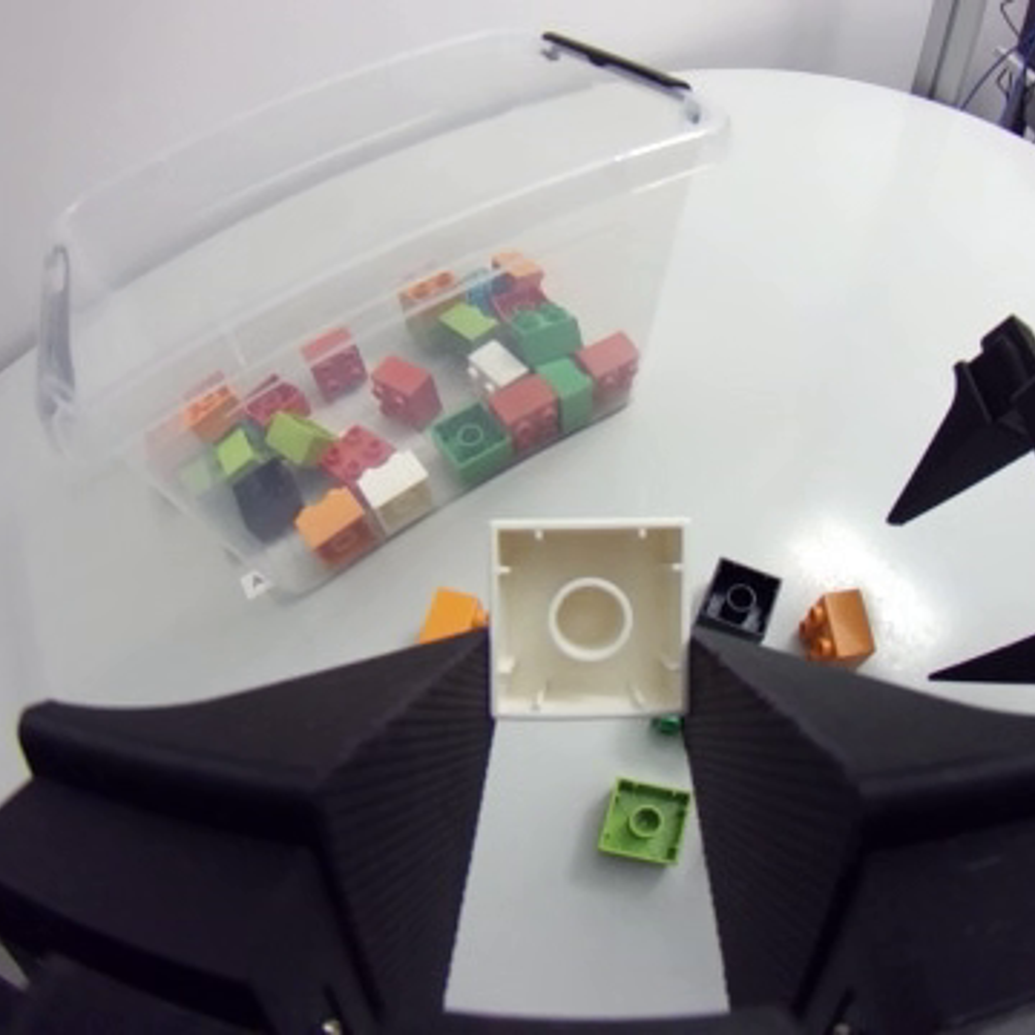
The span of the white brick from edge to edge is 3 centimeters.
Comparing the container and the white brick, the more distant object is the container.
